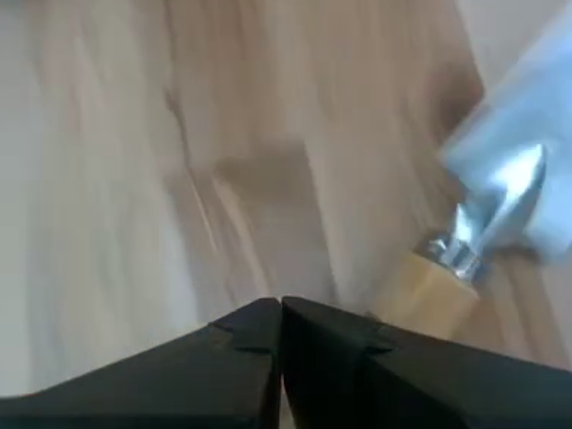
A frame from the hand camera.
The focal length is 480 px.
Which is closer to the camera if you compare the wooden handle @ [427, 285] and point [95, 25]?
the wooden handle @ [427, 285]
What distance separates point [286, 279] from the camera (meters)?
0.118 meters
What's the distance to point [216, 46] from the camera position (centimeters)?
13.9 centimeters
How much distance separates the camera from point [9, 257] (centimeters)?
13.7 centimeters
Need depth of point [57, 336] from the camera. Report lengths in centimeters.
12.8 centimeters
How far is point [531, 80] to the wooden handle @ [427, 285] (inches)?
2.0 inches
